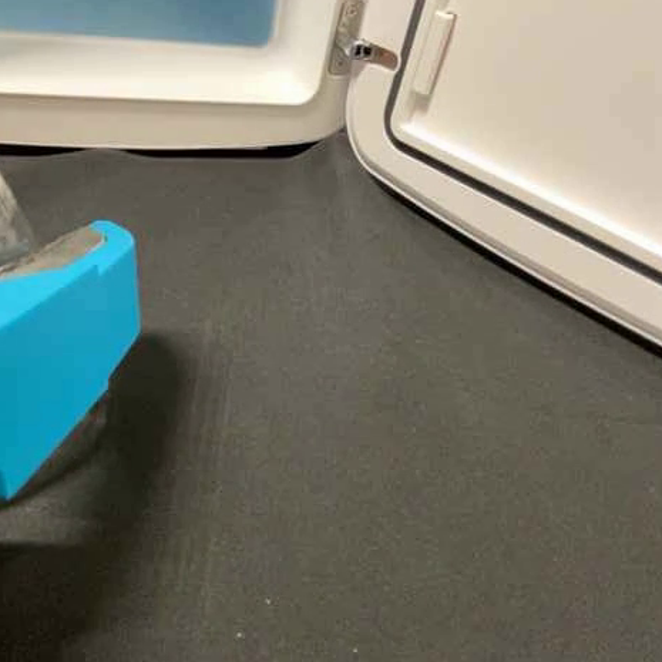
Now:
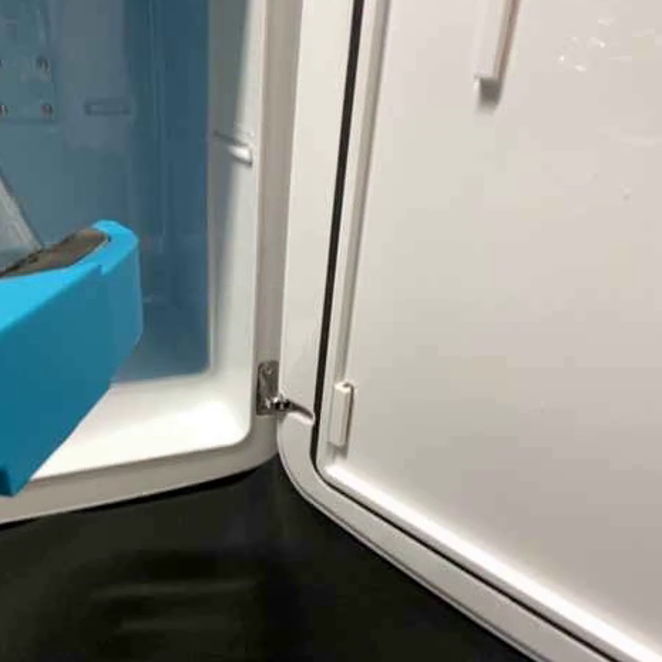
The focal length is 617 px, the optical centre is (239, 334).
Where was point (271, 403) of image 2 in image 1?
[351, 48]
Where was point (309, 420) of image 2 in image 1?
[392, 68]
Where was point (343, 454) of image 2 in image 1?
[424, 108]
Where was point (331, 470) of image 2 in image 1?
[406, 127]
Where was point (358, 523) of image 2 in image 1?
[425, 186]
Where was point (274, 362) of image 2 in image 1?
[359, 1]
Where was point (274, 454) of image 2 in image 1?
[339, 125]
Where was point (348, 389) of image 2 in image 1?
[450, 16]
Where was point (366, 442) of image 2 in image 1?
[457, 86]
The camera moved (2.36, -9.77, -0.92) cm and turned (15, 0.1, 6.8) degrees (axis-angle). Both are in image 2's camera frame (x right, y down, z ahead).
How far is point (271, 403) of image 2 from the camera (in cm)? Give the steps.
Same point in image 1: (351, 48)
Lens distortion: small
Without the rotation = (351, 48) rotated by (-15, -0.1, -6.8) degrees = (318, 216)
Shift in y = 216 − 403 = -187 px
Pixels from centre = 216 − 334 = -118 px
Depth = (focal length × move down − pixels from centre × move ahead) ÷ shift = (617 × (-9.77) − (-118) × (-0.92)) ÷ (-187) = (-6028.09 − 108.56) ÷ (-187) = -6136.65 ÷ (-187) = 32.8 cm
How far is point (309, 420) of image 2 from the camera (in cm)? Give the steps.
Same point in image 1: (392, 68)
Lens distortion: small
Without the rotation = (392, 68) rotated by (-15, -0.1, -6.8) degrees = (358, 229)
Shift in y = 229 − 420 = -191 px
Pixels from centre = 229 − 334 = -105 px
Depth = (focal length × move down − pixels from centre × move ahead) ÷ shift = (617 × (-9.77) − (-105) × (-0.92)) ÷ (-191) = (-6028.09 − 96.6) ÷ (-191) = -6124.69 ÷ (-191) = 32.1 cm
